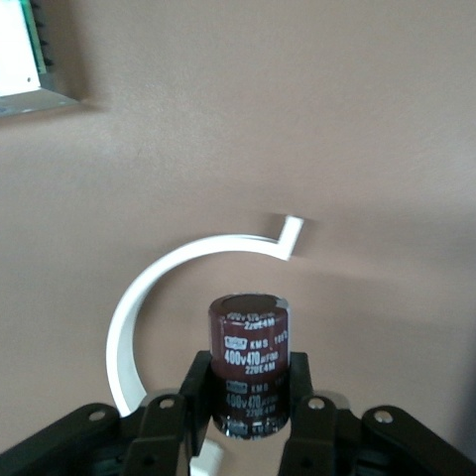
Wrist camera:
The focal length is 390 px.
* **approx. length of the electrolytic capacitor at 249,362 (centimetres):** 5
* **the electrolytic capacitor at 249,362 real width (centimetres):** 3
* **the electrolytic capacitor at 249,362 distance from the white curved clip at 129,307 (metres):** 0.13
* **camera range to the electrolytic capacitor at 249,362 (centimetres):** 13
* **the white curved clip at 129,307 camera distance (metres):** 0.23
